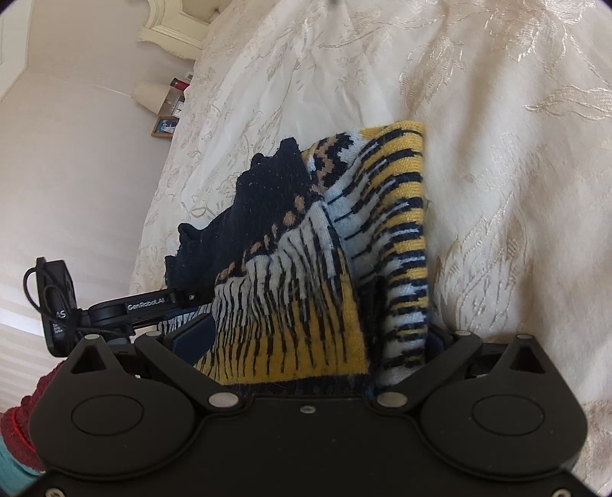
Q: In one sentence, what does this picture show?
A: A black gripper is at a patterned knitted item lying on a pale, embroidered-looking fabric surface in a room.
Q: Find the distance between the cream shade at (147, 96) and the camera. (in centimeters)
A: 135.9 centimetres
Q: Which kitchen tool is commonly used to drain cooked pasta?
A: A colander
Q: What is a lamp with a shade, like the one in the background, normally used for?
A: Lighting a room softly
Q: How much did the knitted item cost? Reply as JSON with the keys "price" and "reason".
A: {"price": null, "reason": "The price can't be told from the photo."}
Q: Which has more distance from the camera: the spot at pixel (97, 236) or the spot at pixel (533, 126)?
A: the spot at pixel (97, 236)
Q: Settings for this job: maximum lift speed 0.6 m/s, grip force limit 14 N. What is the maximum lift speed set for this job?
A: 0.6 m/s
